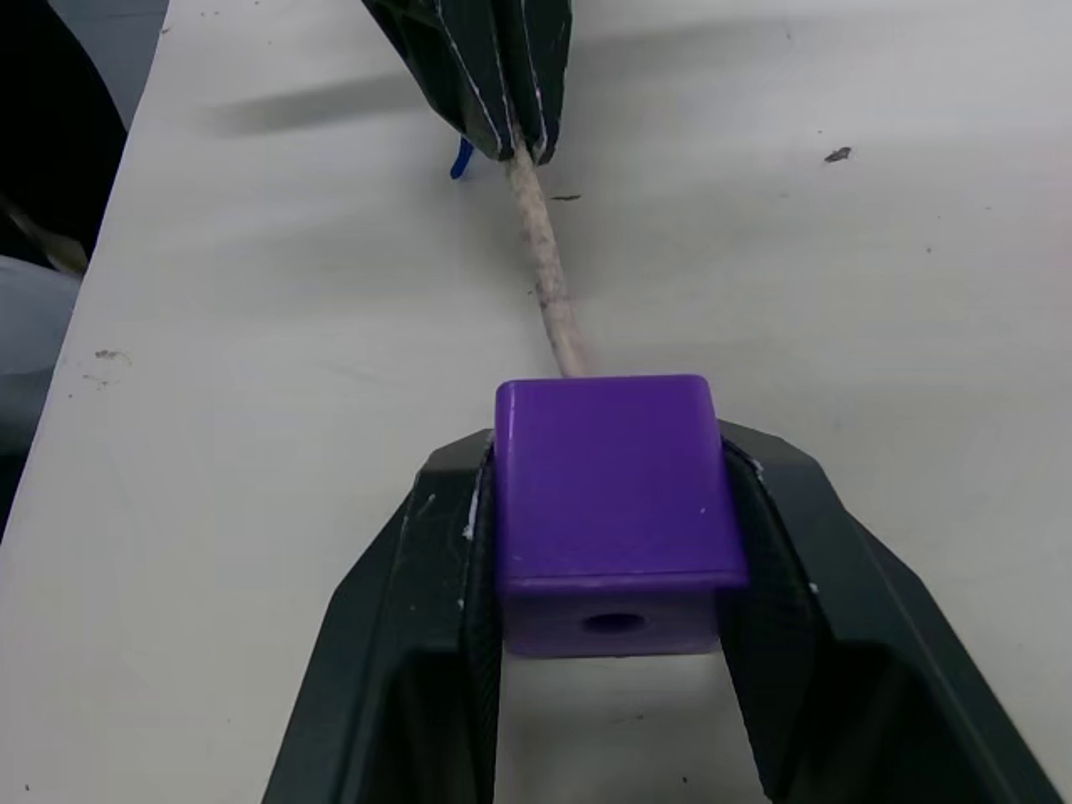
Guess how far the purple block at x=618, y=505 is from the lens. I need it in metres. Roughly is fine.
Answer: 0.07
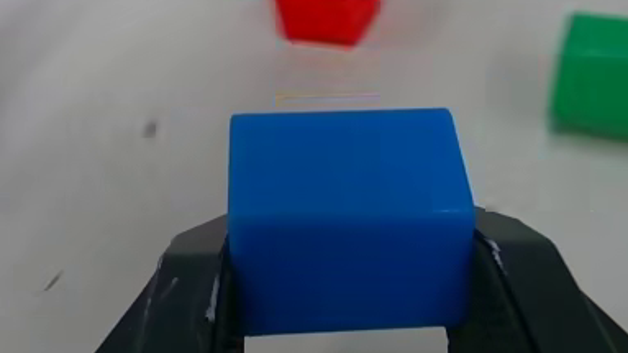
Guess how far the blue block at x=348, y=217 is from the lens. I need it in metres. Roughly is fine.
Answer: 0.08
